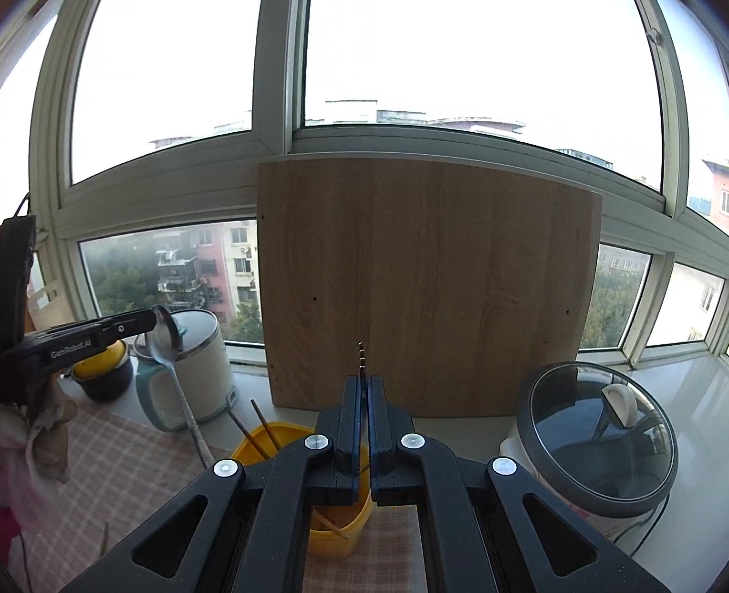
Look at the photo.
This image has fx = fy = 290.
Depth ordering question: the spot at <137, 257> in front of the spot at <542, 389> relative to the camera? Answer: no
Can you tell me whether the spot at <568, 405> or the spot at <433, 103> is closer to the camera? Answer: the spot at <568, 405>
Which one is more distant from the lens: the spot at <574, 430> or the spot at <517, 103>? Answer: the spot at <517, 103>
camera to the spot at <379, 189> distance pls
Report lengths in centimeters. Roughly is fine. Answer: around 38cm
I'd like to know the distance between the spot at <137, 257> and the spot at <568, 405>. Report lengths in centimeters. Roughly is fine. Answer: around 90cm
